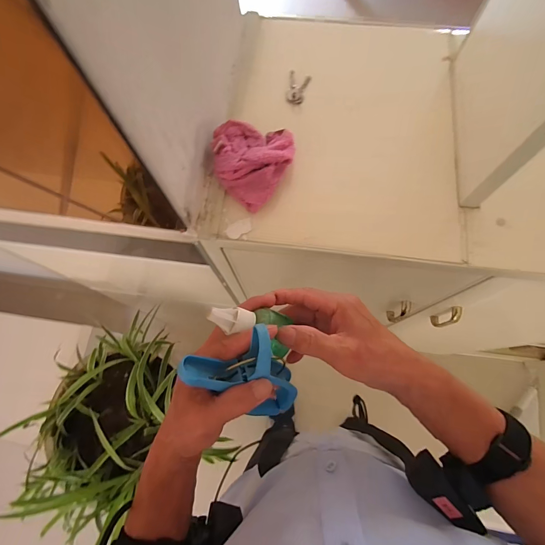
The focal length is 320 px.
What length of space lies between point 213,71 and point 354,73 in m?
0.216

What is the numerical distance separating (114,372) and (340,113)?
29.82 inches

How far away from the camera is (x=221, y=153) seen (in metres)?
0.388

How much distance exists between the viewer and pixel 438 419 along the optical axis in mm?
281

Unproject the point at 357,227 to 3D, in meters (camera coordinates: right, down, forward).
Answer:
(0.136, -0.073, 0.517)

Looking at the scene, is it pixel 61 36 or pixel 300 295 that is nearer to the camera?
pixel 61 36

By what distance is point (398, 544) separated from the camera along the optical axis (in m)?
0.232

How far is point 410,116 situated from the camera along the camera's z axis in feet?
1.529

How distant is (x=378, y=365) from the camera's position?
0.273m

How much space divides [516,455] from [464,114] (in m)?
0.416

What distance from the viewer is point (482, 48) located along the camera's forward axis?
42.7cm

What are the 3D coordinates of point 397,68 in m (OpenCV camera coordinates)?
(0.193, -0.315, 0.497)

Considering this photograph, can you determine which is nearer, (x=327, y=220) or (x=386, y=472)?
(x=386, y=472)

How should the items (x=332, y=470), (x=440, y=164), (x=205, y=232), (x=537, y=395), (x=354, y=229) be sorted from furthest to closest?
(x=537, y=395) > (x=354, y=229) > (x=440, y=164) > (x=205, y=232) > (x=332, y=470)

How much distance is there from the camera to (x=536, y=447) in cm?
26.1

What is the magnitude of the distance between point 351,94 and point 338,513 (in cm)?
52.3

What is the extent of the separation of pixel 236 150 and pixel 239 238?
4.17 inches

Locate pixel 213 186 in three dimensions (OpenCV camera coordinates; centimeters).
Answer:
(-7.7, -11.3, 42.3)

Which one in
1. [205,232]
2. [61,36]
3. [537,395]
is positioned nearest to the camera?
[61,36]

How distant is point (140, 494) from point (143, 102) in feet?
1.099

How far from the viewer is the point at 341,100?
0.488m

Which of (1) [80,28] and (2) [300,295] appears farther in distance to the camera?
(2) [300,295]

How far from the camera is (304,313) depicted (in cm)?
33.6
